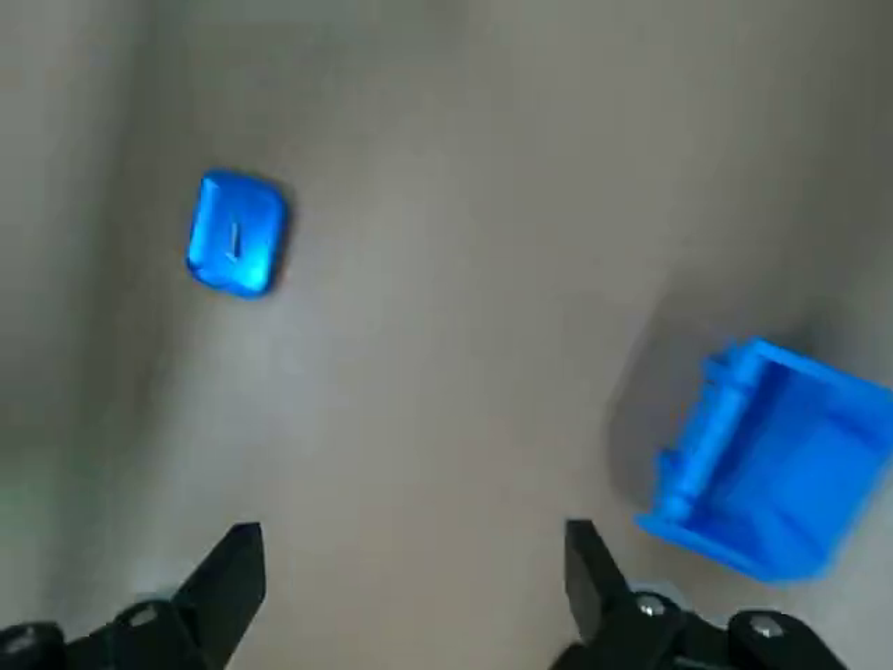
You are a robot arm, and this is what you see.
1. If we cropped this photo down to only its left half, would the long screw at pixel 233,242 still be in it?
yes
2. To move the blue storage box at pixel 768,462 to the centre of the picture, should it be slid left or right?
left
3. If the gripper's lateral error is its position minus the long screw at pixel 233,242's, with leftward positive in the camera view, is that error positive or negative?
negative
